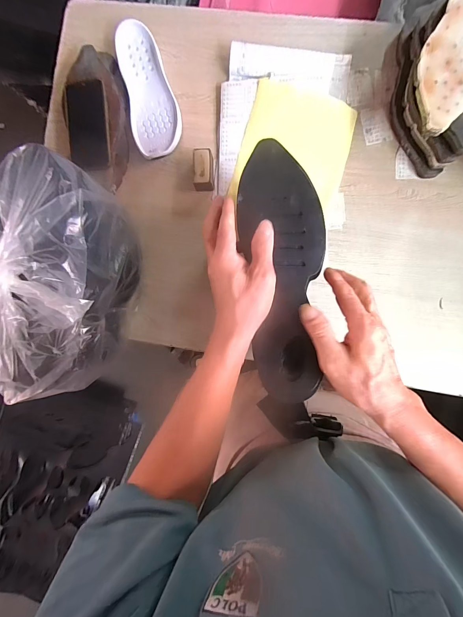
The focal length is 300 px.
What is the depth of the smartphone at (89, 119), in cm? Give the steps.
Edges: (83, 81), (90, 171)
Physical size across the view ≈ 16.9 cm
Size in pixels = √((90 - 83)² + (171 - 81)²) = 90 px
Distance from the camera = focal length · physical size / size in pixels = 300 · 16.9 / 90 = 56.3 cm
